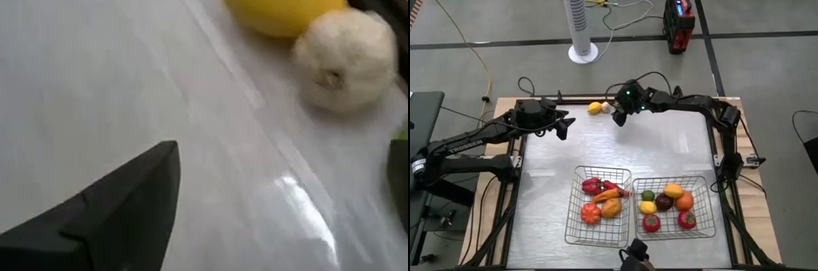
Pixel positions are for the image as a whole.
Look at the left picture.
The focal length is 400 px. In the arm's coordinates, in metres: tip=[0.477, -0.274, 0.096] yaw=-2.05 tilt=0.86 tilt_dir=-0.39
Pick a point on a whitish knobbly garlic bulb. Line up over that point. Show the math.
Whitish knobbly garlic bulb: at (347, 61)
Where the gripper would land: (289, 224)
Offset right in the picture ≈ 0.029 m
Offset up in the picture ≈ 0.063 m
Picture right, in the arm's axes = (cos(yaw), sin(yaw)) = (cos(-2.05), sin(-2.05)) = (-0.461, -0.887)
Picture up, in the arm's axes = (-sin(yaw), cos(yaw)) = (0.887, -0.461)
Move = offset right * picture right + offset up * picture up = 0.029 * (-0.461, -0.887) + 0.063 * (0.887, -0.461) = (0.043, -0.055) m
New position = tip + move = (0.477, -0.274) + (0.043, -0.055) = (0.520, -0.329) m
Distance to move = sqrt(0.043^2 + (-0.055)^2) = 0.070 m
Lined up before moving (within 0.02 m)? 0.070 >= 0.02, so no
